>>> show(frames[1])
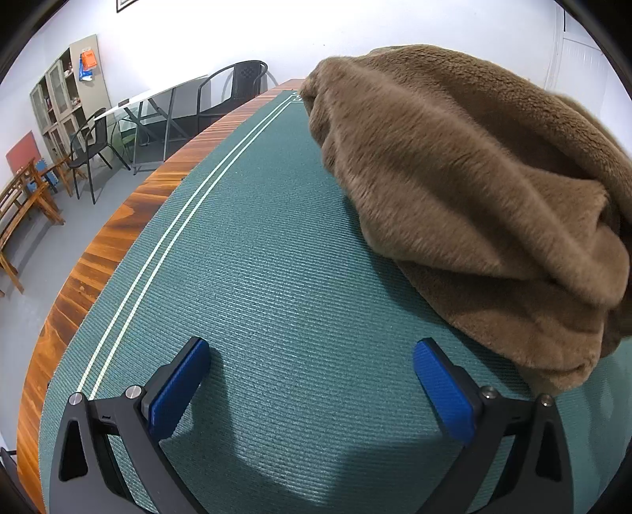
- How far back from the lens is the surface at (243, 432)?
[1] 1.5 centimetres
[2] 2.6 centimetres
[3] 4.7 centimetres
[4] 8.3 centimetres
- 4
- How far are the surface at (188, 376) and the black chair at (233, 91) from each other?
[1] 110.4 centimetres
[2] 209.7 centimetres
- 2
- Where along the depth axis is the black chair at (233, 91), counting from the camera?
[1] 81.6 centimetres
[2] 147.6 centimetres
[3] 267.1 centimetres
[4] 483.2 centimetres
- 2
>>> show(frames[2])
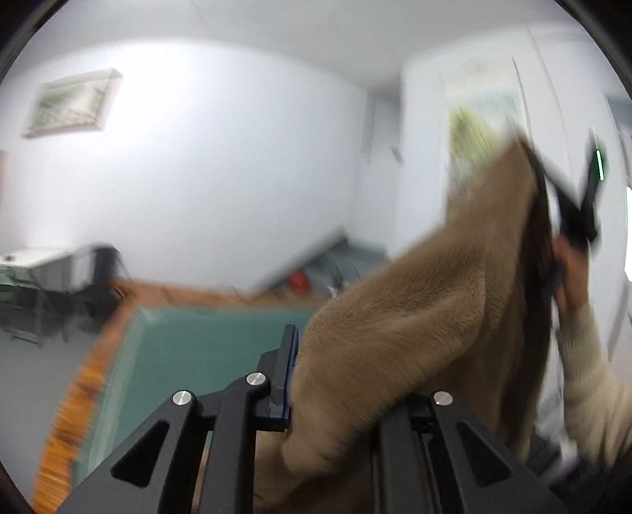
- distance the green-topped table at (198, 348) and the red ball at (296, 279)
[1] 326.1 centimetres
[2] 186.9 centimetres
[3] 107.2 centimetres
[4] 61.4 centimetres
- 2
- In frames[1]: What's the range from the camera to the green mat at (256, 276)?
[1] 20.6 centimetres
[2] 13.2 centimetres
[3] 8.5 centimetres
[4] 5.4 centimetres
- 2
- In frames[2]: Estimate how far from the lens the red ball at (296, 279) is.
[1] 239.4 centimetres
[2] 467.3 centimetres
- 1
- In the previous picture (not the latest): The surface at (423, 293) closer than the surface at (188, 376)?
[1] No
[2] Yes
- 1
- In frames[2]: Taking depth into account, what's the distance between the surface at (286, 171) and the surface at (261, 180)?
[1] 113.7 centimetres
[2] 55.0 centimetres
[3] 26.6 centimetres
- 3
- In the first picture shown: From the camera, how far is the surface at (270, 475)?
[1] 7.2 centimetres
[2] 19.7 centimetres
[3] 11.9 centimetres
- 1
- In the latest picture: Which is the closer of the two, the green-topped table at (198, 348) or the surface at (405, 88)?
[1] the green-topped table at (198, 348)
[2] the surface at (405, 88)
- 1
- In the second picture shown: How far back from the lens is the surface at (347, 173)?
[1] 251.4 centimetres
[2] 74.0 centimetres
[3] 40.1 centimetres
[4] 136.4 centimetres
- 1
